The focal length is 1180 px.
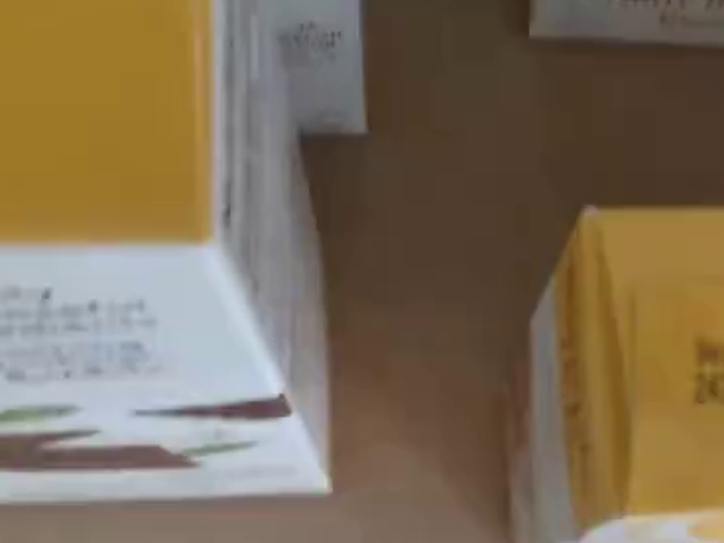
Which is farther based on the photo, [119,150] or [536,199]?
[536,199]

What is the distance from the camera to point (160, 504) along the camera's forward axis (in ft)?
0.95

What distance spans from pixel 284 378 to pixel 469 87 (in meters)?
0.17

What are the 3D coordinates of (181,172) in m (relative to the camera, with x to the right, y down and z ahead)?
(-0.015, -0.008, 0.100)

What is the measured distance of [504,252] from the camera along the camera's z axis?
30.5 centimetres

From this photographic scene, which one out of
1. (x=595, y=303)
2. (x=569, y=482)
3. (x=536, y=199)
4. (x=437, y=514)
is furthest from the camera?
(x=536, y=199)

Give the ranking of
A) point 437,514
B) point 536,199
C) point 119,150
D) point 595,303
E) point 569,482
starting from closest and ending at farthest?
point 119,150 → point 595,303 → point 569,482 → point 437,514 → point 536,199

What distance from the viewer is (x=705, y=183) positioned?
30.7 cm

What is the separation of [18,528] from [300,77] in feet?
0.41

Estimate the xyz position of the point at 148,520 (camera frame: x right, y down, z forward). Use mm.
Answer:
(-51, 60, 289)

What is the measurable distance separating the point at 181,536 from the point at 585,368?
0.15 m

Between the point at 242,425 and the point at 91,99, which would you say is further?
the point at 242,425

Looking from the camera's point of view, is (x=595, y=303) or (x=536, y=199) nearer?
(x=595, y=303)

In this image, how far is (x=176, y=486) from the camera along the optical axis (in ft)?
0.82

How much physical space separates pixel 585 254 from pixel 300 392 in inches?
2.07

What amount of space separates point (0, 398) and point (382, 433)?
0.495ft

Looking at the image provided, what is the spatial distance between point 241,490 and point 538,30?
0.14 metres

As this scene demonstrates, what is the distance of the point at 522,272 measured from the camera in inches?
11.94

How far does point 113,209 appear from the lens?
10.0 cm

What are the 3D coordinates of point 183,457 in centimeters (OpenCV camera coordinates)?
(-3.1, 3.3, 21.0)

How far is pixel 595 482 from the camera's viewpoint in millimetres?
167

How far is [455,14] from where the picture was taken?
12.70 inches

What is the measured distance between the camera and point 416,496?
28.8cm
